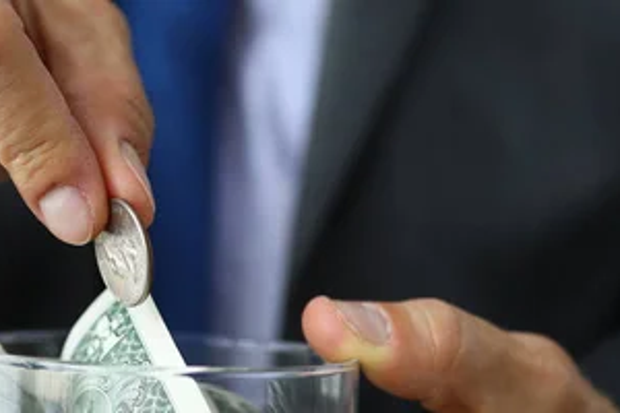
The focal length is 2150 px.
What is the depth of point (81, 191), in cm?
48.8
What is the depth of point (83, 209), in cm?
48.8
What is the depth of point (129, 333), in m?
0.494
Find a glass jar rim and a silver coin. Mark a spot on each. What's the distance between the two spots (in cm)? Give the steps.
Glass jar rim: at (153, 368), depth: about 43.6 cm
Silver coin: at (125, 255), depth: about 49.0 cm
Offset in the image plane: about 2.3 cm
Depth offset = 49.0 - 43.6 = 5.4 cm
Straight-line distance = sqrt(offset in the image plane^2 + depth offset^2) = sqrt(2.3^2 + 5.4^2) = 5.9 cm
